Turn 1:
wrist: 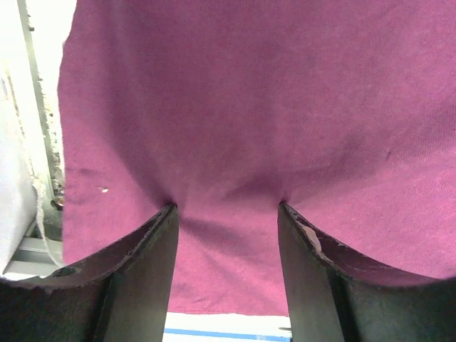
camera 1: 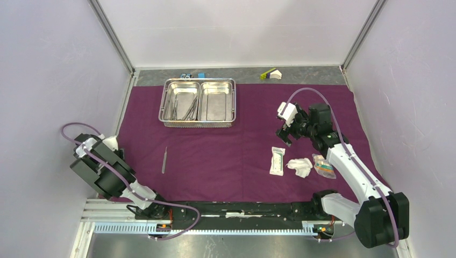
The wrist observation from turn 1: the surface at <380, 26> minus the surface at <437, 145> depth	-2.6 cm
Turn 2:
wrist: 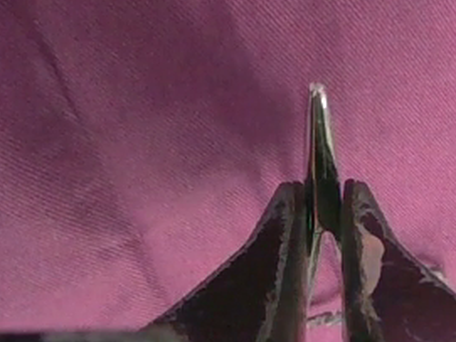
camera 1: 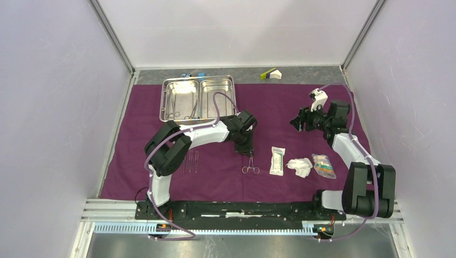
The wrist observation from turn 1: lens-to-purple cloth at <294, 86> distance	11.7 cm
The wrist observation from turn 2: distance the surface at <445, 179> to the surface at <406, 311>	10.1 cm
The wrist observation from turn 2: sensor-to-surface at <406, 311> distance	8.2 cm
